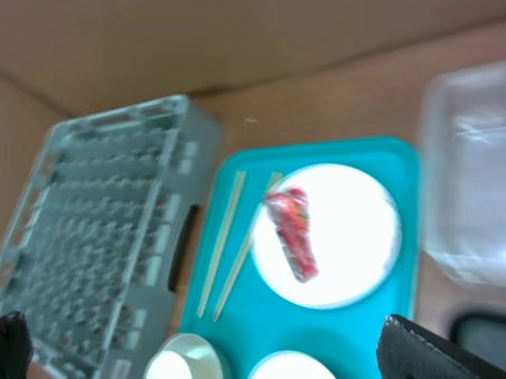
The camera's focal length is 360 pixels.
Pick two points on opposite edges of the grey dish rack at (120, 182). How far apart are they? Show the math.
Real size ≈ 48.9 cm
Edge pixels: (51, 374), (158, 100)
Apparent size = √((158 − 51)² + (374 − 100)²) = 294 px
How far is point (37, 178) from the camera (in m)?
0.901
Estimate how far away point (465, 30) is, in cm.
46.2
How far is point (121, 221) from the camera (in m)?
0.722
